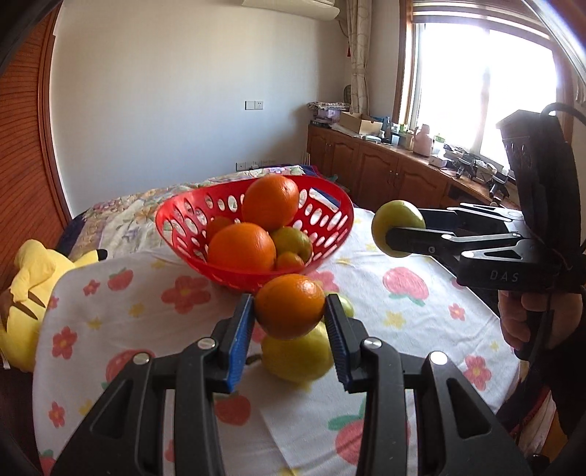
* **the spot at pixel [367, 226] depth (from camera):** 43.1 cm
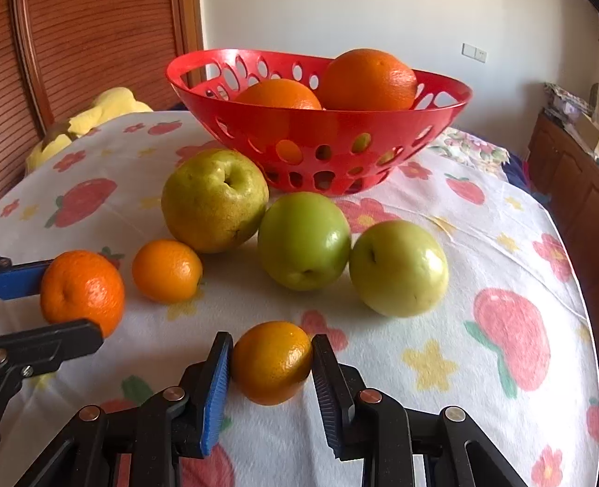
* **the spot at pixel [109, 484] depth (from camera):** 4.2 cm
